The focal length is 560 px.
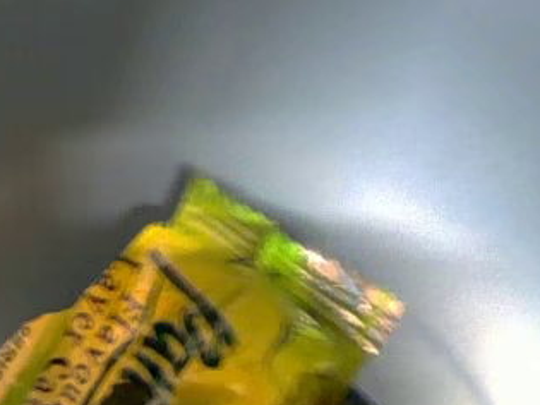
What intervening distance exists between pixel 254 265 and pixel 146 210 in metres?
0.03

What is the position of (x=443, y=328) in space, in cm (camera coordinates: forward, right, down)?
(9.8, 3.0, 2.2)

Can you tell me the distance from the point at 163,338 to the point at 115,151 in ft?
0.12

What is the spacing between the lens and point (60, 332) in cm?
9.2

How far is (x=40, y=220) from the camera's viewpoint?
110 millimetres

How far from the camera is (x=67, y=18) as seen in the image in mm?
88

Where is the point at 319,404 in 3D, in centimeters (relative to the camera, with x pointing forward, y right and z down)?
(8.3, 0.7, 3.0)

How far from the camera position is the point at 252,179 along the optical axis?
0.10 m

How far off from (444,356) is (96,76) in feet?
0.25

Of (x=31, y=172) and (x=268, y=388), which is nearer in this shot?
(x=268, y=388)

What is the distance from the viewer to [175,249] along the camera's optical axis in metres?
0.09

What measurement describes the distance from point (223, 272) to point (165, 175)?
26 mm

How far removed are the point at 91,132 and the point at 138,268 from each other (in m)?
0.03

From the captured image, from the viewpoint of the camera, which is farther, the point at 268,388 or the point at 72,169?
the point at 72,169

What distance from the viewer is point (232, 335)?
0.285 feet

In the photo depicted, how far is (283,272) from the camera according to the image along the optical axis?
0.290 ft

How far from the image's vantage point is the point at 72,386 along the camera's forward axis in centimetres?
8.9

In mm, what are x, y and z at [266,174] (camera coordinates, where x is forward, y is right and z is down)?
(101, -1, -5)

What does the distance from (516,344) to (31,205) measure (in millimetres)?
92

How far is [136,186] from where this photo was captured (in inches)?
4.20
